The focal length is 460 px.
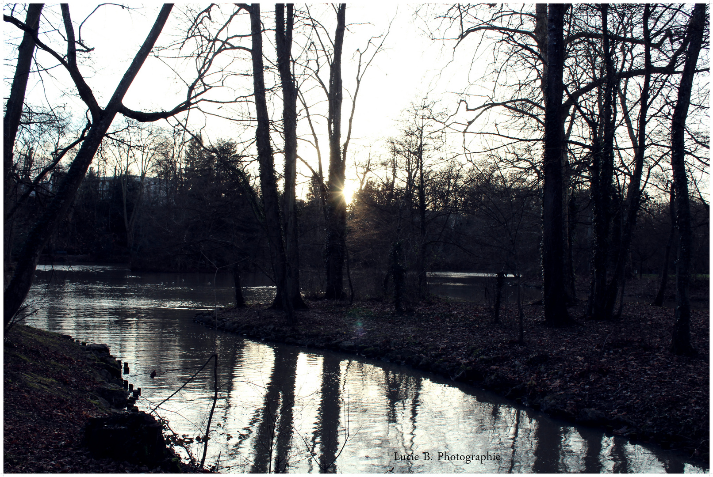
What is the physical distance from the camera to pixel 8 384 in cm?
551

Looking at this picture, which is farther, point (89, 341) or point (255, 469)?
point (89, 341)

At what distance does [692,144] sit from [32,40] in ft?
36.4

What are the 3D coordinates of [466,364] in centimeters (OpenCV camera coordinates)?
(233, 268, 984)

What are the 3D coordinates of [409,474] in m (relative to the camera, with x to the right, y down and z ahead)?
(0.62, 2.76, 5.43)

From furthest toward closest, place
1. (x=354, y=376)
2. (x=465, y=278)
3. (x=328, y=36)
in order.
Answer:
(x=465, y=278) → (x=328, y=36) → (x=354, y=376)

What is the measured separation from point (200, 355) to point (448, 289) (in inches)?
779

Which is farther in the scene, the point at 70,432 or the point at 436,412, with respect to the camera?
the point at 436,412

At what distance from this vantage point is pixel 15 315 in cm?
592

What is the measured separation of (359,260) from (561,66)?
14.4m

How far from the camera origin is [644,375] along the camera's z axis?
761 cm

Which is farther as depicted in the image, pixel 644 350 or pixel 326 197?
pixel 326 197

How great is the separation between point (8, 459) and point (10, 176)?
485 centimetres

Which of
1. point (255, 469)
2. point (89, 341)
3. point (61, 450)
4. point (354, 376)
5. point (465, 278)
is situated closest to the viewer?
point (61, 450)

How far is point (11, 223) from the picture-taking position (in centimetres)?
837

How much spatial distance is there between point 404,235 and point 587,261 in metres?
16.1

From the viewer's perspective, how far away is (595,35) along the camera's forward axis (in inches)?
355

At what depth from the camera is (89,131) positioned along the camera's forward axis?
5965 mm

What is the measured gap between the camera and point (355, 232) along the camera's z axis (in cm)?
2178

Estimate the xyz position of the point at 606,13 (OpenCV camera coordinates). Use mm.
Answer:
(4724, -4264, 8766)

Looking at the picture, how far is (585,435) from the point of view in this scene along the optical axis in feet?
22.1

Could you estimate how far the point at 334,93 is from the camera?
18.8 metres

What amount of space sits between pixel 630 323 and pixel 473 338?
3.81m
